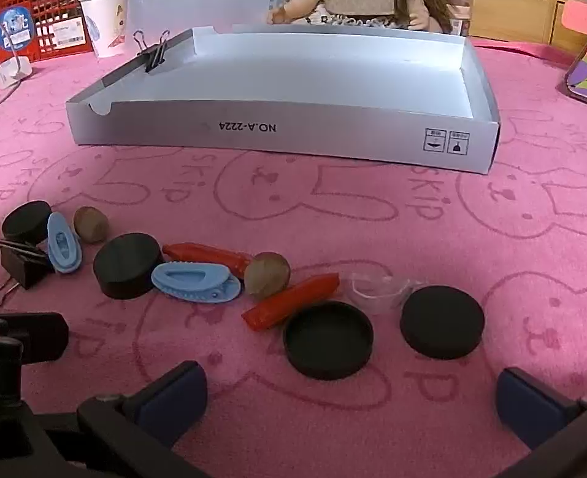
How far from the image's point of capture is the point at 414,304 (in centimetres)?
17.7

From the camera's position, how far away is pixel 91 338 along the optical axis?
0.180m

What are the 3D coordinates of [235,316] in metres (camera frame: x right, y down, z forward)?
(-0.024, 0.031, 0.187)

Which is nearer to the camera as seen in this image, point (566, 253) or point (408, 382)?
point (408, 382)

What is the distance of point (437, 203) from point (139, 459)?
8.41 inches

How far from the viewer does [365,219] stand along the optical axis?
0.234 meters

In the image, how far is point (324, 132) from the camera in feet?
0.900

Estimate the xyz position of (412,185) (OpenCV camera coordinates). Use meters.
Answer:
(0.068, -0.031, 0.258)

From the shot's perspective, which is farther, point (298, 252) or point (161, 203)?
point (161, 203)

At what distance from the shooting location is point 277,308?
17.9cm

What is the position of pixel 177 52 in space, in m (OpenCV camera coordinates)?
(-0.129, -0.199, 0.454)

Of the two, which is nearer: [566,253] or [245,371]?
[245,371]

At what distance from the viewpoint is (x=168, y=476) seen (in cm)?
6.3

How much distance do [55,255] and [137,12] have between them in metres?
0.464

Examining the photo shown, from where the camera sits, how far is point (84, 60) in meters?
0.574

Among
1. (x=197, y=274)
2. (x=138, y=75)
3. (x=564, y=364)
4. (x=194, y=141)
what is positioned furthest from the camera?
(x=138, y=75)

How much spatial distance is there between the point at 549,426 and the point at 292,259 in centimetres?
14.2

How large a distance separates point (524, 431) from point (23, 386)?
0.186 meters

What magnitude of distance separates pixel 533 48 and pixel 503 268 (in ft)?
1.476

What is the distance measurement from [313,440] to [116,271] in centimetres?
11.4

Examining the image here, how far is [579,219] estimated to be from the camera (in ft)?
0.744

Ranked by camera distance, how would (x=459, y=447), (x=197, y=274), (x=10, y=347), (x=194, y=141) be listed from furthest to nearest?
(x=194, y=141) → (x=197, y=274) → (x=459, y=447) → (x=10, y=347)

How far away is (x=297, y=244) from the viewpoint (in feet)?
0.727
